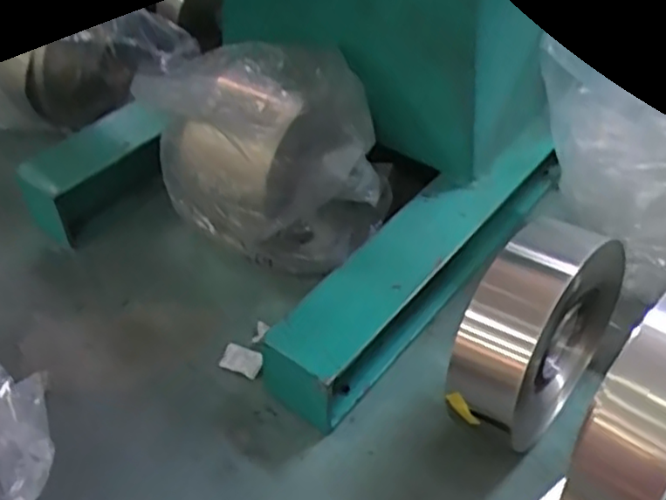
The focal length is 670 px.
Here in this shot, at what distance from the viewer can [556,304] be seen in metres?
0.63

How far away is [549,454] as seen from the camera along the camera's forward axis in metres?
0.77

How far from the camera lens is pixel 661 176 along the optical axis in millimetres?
816

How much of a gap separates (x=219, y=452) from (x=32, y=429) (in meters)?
0.21

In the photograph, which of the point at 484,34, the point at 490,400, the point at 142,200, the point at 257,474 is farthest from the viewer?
the point at 142,200

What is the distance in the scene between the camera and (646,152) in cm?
83.1

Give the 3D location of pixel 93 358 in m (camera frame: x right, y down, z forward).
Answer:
(-0.300, 0.136, 0.829)

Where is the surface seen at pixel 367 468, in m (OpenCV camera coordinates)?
(0.039, 0.244, 0.754)

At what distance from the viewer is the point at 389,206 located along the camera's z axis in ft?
3.12

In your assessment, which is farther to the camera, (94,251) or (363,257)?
(94,251)

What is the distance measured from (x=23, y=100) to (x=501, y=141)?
747mm

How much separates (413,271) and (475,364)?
190mm

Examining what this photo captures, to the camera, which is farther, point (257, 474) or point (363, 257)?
point (363, 257)

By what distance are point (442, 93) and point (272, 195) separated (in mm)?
258

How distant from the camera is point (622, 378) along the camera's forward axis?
0.60 m

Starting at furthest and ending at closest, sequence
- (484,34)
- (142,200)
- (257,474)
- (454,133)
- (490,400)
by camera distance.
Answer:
(142,200), (454,133), (484,34), (257,474), (490,400)

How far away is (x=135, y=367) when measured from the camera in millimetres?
838

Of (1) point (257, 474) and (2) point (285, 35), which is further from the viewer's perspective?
(2) point (285, 35)

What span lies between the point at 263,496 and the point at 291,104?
0.47m

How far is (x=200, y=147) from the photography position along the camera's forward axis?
0.85 m

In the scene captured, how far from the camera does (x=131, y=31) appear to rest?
44.84 inches

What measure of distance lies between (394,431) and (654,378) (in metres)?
0.30

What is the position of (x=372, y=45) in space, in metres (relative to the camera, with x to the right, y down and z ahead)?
(0.049, -0.258, 0.851)
